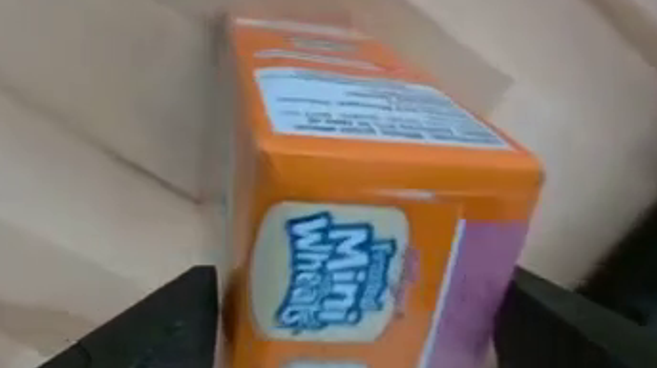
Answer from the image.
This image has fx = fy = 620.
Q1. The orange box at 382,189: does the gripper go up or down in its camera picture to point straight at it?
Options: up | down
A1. up

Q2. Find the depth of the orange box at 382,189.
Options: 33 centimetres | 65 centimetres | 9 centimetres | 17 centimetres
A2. 9 centimetres

